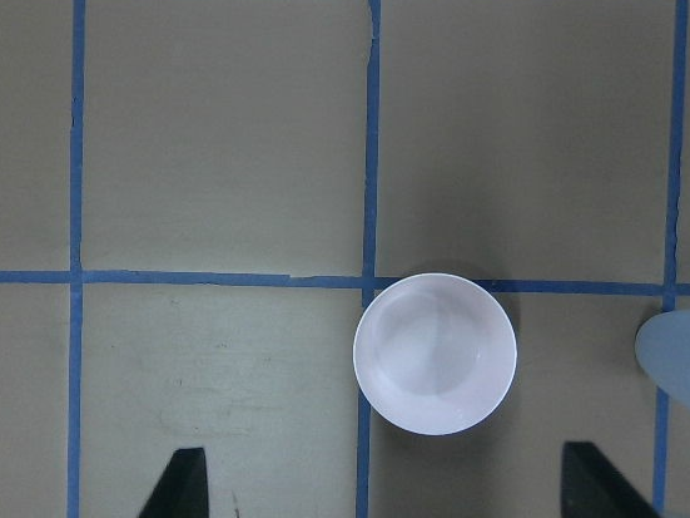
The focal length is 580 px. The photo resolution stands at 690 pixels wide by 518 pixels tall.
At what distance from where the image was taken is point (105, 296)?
47.6 cm

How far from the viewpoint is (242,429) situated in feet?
1.574

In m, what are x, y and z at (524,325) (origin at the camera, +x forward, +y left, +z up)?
(0.471, -0.144, -0.053)

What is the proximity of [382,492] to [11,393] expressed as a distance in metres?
0.319

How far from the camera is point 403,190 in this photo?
18.37 inches

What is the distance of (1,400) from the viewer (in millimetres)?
482

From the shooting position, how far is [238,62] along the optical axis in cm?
46.4

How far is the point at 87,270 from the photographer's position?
475 mm

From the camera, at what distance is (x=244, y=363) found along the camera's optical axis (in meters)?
0.477

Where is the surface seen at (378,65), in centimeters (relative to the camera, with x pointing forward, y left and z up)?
(46.2, -2.7, 15.5)

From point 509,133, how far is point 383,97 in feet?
0.342

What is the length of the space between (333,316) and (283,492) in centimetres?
15.1

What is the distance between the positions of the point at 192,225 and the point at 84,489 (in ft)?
0.786

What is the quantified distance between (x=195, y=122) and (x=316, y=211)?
122 mm

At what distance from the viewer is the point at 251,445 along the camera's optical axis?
480mm

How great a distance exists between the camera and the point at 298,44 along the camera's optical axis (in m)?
0.462

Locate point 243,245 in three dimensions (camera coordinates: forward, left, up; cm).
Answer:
(47.2, 8.3, 1.1)

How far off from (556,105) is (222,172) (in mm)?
273
